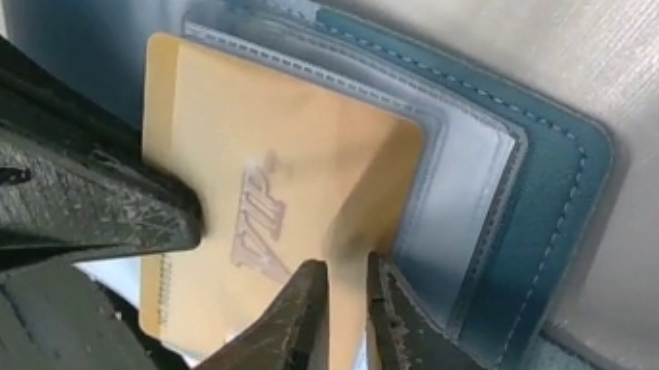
Prompt: Find: distance between gripper tips and the orange-gold credit card located at (301,170). Reply in plain English.
Response: I'd put it at 0.023 meters.

